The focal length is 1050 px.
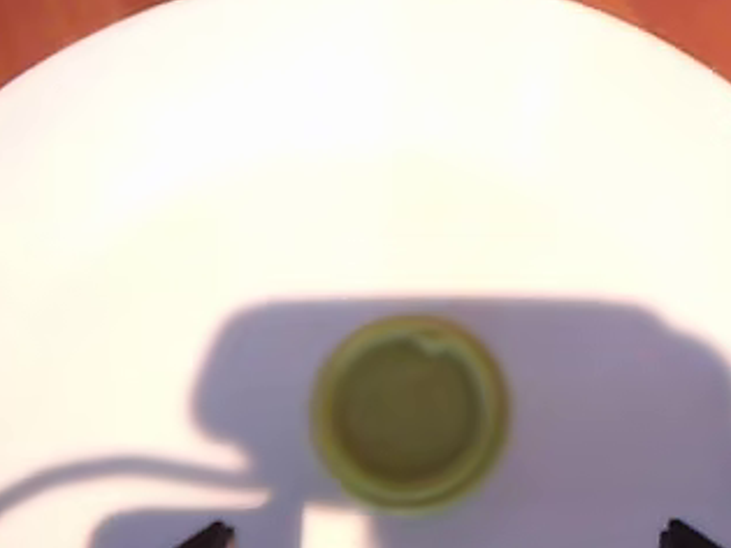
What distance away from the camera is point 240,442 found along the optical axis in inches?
7.49

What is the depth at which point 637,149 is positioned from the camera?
191mm

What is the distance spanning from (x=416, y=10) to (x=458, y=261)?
0.048 metres

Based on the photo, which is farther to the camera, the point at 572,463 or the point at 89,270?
the point at 89,270

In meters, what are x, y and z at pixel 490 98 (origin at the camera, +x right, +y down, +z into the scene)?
(0.024, -0.033, 0.199)

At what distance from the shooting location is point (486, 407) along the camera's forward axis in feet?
0.577

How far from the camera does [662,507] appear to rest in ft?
0.575

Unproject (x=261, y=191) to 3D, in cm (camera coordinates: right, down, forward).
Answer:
(-2.0, -1.6, 20.4)

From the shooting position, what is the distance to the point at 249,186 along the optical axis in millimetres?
205

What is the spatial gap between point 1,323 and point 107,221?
2.7 cm

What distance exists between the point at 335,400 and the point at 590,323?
0.158 ft

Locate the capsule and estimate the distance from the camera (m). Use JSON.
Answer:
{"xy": [409, 412], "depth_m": 0.179}

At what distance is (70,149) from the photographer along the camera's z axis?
204 millimetres

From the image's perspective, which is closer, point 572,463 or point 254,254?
point 572,463

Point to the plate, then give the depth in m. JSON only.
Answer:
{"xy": [24, 238], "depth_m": 0.201}

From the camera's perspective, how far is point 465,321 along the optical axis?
192 mm

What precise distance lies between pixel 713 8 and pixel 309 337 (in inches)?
4.18

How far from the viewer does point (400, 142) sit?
203 mm
